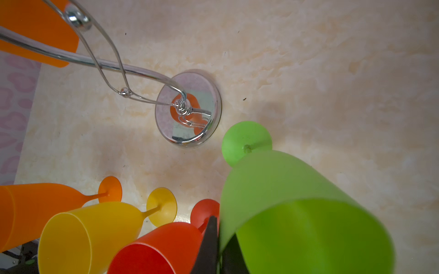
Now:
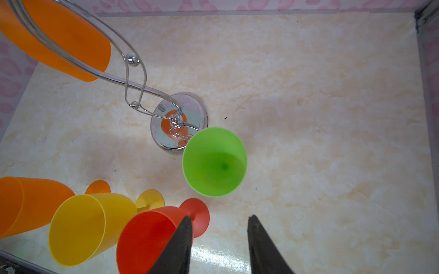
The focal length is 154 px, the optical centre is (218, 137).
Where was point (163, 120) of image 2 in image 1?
[169, 106]
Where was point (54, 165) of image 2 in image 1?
[69, 160]
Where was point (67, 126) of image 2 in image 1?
[76, 119]
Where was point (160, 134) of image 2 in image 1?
[166, 124]
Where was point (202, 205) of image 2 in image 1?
[217, 207]
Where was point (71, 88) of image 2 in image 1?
[75, 78]
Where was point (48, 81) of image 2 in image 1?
[55, 72]
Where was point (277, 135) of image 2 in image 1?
[316, 118]
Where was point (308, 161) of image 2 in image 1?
[364, 155]
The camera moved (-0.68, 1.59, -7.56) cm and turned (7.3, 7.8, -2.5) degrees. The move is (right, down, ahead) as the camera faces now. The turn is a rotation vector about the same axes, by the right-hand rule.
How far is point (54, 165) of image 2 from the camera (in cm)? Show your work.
In image 1: (69, 160)
Lens distortion: small
Corrected for the turn = (69, 160) rotated by (-7.3, -7.8, 2.5) degrees = (15, 178)
Disparity in x = 15 - 54 = -39 px
Pixels from centre = 15 - 218 = -203 px
Depth = (focal length * move right - pixels from centre * move ahead) / disparity = (154 * (-0.68) - (-203) * (-7.56)) / (-39) = (-104.72 - 1534.68) / (-39) = -1639.4 / (-39) = 42.0 cm
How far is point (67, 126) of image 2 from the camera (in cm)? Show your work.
In image 1: (76, 119)
Lens distortion: small
Corrected for the turn = (76, 119) rotated by (-7.3, -7.8, 2.5) degrees = (34, 130)
Disparity in x = 34 - 67 = -33 px
Pixels from centre = 34 - 218 = -184 px
Depth = (focal length * move right - pixels from centre * move ahead) / disparity = (154 * (-0.68) - (-184) * (-7.56)) / (-33) = (-104.72 - 1391.04) / (-33) = -1495.76 / (-33) = 45.3 cm
